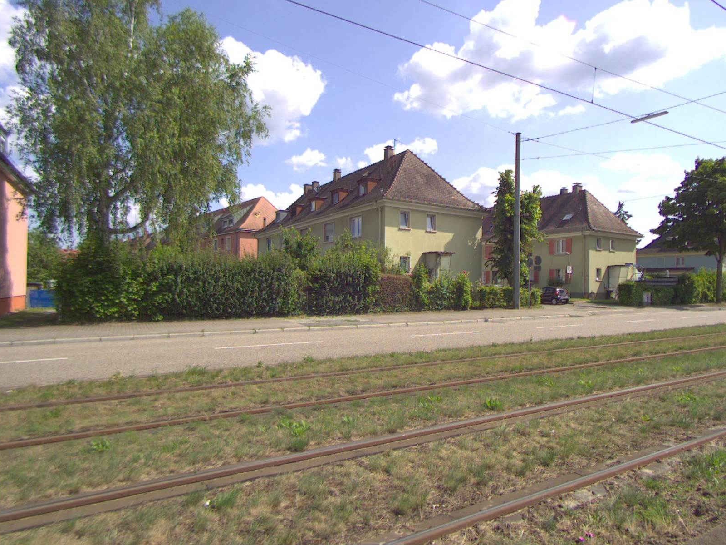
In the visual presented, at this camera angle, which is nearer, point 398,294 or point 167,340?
point 167,340

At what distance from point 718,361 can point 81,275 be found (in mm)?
18822

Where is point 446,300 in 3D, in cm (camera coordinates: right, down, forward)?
(479, 152, 2537)

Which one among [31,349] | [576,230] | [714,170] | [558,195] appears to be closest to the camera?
[31,349]

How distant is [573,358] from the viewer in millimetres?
8634

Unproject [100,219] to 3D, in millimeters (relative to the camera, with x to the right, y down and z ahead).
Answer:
(-10672, -2067, 18494)

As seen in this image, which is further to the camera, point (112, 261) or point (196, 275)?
point (196, 275)

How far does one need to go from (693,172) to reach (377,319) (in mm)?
34302

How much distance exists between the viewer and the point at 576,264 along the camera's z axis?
41925 millimetres

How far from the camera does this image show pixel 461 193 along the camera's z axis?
32.5 meters

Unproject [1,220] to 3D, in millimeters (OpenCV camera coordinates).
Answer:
(-17080, -2368, 21626)

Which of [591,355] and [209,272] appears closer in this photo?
[591,355]

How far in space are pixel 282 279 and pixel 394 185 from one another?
12.1 m

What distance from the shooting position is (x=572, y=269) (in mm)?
42236

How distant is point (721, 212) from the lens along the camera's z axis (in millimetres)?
35503

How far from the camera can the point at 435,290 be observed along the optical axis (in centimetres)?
2488

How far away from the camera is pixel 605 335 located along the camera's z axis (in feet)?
39.4

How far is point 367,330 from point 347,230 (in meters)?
12.0

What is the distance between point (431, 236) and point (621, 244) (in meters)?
25.6

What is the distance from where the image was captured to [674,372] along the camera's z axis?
24.1ft

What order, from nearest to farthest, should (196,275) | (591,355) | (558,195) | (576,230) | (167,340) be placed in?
(591,355)
(167,340)
(196,275)
(576,230)
(558,195)

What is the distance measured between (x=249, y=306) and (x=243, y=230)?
34808mm

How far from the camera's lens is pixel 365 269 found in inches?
888
